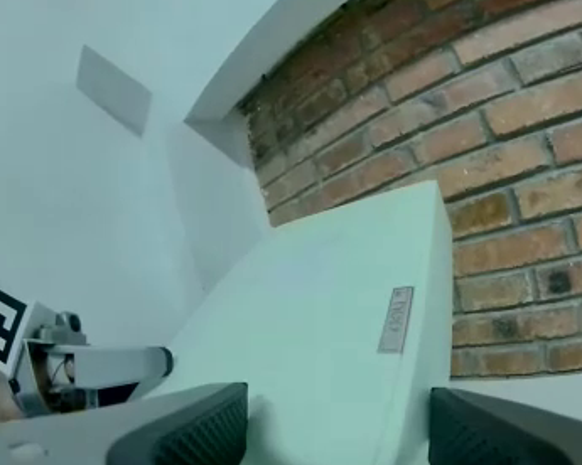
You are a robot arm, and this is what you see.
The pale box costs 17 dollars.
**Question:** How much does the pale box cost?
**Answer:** 17 dollars

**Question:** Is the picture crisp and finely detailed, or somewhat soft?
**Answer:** The picture is somewhat soft, with little fine detail.

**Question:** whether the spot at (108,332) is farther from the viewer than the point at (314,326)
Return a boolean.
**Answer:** True

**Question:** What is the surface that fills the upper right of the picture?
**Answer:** A brick wall

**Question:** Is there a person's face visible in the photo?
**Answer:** No, there is no face visible in the photo.

